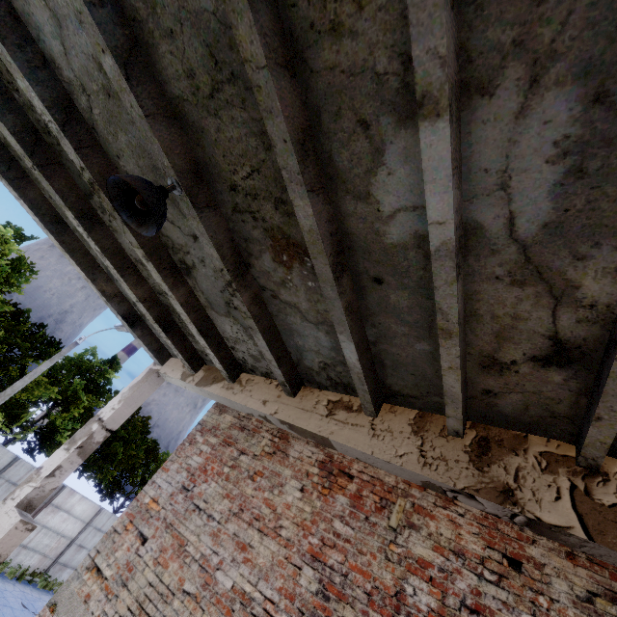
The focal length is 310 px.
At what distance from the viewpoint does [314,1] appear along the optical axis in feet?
5.96

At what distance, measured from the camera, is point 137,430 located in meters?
21.7

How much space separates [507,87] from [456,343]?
1781 millimetres

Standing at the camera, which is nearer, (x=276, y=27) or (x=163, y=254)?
(x=276, y=27)

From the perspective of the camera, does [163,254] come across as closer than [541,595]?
No

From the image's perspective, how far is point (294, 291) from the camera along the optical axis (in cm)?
353

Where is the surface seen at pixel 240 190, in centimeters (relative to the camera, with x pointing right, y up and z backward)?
(-65, 113, -294)

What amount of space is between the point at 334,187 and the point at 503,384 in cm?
250

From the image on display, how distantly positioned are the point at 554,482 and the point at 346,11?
4.09 meters

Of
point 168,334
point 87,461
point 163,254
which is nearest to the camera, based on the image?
point 163,254

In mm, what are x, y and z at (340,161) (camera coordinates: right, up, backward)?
(246, 1120, -2350)

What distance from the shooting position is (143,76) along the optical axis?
2490 millimetres

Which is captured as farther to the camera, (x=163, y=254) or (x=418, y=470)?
(x=163, y=254)

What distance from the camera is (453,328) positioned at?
8.30 ft

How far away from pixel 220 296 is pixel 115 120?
2.19m

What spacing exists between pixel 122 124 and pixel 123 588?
18.2 ft

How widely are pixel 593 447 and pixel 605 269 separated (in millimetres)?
1687

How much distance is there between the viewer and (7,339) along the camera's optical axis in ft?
53.4

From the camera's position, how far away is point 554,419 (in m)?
3.05

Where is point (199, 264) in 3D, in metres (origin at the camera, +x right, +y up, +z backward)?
(-1.42, 0.57, -4.01)

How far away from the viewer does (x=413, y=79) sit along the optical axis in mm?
1849

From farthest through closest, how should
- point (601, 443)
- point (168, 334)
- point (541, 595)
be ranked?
1. point (168, 334)
2. point (541, 595)
3. point (601, 443)

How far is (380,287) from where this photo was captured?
2.96 meters
